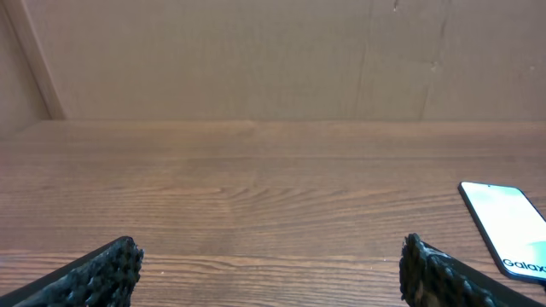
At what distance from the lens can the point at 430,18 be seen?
0.519 metres

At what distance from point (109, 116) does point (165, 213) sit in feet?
1.320

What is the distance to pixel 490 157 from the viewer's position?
0.468 m

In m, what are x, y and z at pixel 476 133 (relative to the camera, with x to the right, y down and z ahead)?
(0.403, -0.041, 0.546)

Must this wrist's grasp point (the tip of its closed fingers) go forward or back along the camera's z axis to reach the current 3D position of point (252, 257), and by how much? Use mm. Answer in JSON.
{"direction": "forward", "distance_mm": 202}

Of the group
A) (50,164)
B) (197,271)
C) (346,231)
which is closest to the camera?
(197,271)

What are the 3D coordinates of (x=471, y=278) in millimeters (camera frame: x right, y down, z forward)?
(47, 30, 65)

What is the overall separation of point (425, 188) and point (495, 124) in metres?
0.334

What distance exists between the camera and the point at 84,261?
7.3 centimetres

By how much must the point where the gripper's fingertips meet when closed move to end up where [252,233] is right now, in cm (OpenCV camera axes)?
(-2.5, 6.0, 23.3)

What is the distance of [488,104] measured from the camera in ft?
1.951

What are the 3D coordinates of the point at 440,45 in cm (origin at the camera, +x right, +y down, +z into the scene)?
(32.9, -21.4, 54.1)

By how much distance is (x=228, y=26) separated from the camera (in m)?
0.537

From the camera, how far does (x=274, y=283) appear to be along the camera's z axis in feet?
0.889

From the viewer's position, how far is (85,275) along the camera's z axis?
0.233 feet

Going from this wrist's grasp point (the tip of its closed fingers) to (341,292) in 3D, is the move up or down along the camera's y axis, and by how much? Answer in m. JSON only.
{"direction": "down", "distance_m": 0.098}

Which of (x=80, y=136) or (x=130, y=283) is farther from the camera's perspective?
(x=80, y=136)

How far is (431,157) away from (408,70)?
201 mm

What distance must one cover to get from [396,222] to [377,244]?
1.89 inches

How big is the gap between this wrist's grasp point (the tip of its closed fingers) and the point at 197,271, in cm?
22.2

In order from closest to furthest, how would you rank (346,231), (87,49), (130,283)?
(130,283) < (346,231) < (87,49)

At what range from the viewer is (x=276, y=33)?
0.541 m

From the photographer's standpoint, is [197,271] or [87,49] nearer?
[197,271]

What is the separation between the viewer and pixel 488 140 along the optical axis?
520mm

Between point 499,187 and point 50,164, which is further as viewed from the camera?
point 50,164

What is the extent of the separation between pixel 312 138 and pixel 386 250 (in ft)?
0.910

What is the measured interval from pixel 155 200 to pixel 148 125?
28.1 centimetres
